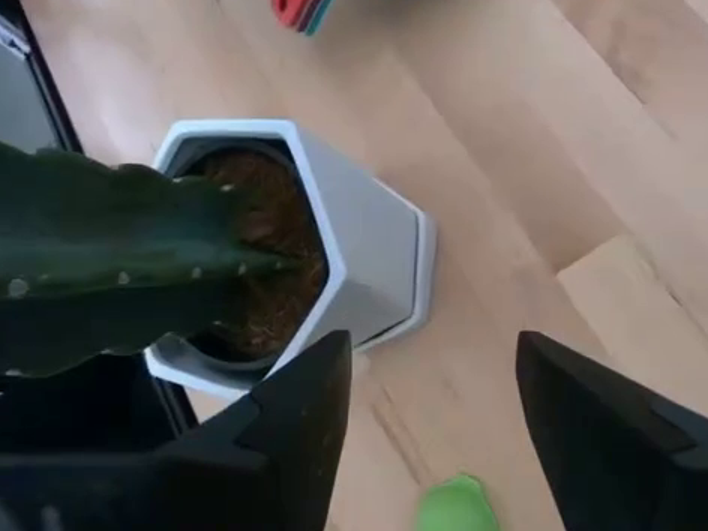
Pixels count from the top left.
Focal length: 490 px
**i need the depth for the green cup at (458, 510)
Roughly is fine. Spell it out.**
Thirty centimetres.

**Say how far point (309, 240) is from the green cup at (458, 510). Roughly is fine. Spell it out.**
Twenty centimetres.

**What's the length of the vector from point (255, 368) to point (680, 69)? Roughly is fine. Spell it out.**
Twenty-seven centimetres.

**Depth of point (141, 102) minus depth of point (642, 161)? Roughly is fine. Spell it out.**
Twenty-three centimetres.

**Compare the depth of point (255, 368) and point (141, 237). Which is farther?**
Point (255, 368).

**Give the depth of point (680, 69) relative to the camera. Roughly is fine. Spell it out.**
Twenty-four centimetres.

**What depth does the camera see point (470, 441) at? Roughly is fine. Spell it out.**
Thirty-one centimetres.

